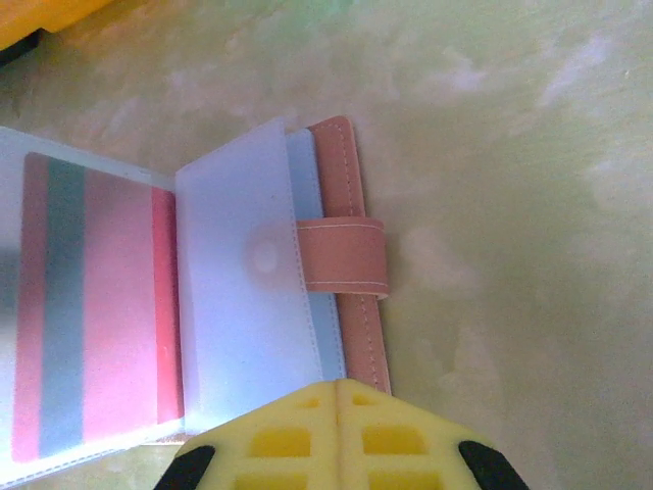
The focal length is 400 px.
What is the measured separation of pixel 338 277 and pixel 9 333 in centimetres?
8.4

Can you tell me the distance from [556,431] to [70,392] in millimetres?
125

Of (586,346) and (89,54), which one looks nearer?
(586,346)

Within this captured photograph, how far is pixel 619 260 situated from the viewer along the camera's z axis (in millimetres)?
97

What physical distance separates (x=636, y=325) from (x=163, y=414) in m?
0.134

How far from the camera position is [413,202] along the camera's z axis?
4.81 inches

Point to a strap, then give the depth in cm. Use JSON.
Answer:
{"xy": [345, 255], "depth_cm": 11.1}

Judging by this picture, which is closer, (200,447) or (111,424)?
(200,447)

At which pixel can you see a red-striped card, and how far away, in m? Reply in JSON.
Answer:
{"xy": [92, 306], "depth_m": 0.114}

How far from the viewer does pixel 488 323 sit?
0.108 metres

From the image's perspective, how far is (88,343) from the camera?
0.111m

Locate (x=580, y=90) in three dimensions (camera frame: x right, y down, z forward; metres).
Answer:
(0.068, -0.042, 0.106)

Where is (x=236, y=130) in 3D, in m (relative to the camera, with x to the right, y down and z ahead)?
(-0.037, -0.046, 0.159)

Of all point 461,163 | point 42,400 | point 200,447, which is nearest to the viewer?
point 200,447

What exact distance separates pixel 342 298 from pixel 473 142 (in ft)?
0.200

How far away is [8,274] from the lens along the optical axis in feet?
0.326

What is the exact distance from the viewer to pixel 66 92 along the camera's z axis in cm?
21.9

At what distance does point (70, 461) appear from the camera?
0.101 metres

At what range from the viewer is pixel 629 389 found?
92mm
